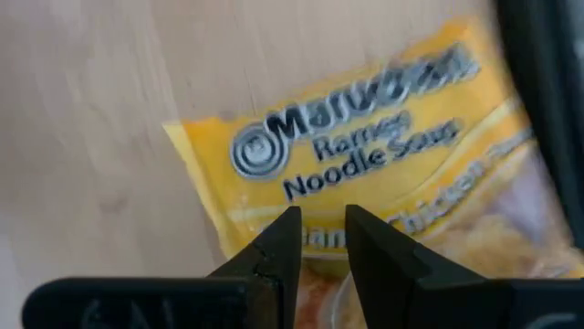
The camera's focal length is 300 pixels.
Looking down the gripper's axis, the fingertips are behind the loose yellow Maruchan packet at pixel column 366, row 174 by 6 millimetres.
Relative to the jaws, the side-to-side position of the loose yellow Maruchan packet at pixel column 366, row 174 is 17 millimetres to the right.
